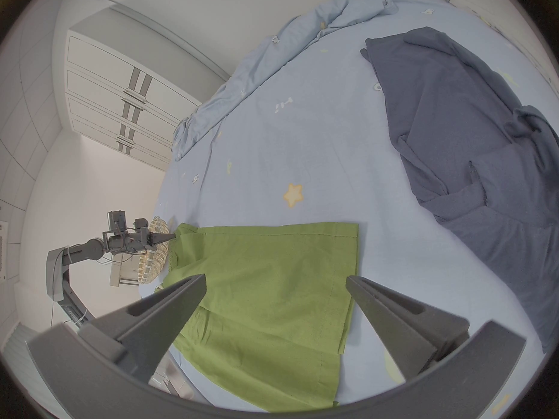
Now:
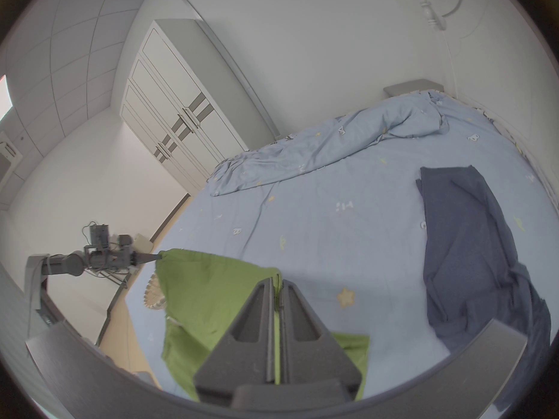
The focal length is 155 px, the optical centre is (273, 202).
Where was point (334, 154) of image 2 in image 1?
[271, 65]
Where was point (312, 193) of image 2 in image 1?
[253, 109]
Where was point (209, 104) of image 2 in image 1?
[146, 74]
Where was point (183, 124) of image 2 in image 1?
[131, 107]
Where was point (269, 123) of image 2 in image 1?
[217, 70]
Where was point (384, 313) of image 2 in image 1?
[343, 202]
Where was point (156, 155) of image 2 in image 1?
[121, 149]
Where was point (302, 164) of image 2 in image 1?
[243, 88]
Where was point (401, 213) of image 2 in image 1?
[347, 85]
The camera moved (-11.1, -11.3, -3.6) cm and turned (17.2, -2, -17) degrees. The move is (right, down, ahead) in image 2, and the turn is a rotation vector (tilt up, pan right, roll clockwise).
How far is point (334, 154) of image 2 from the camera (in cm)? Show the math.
In image 1: (271, 65)
Lens distortion: too large to triangulate
Depth ≈ 57.7 cm
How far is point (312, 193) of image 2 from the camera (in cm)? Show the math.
In image 1: (253, 109)
Lens distortion: too large to triangulate
Depth ≈ 51.8 cm
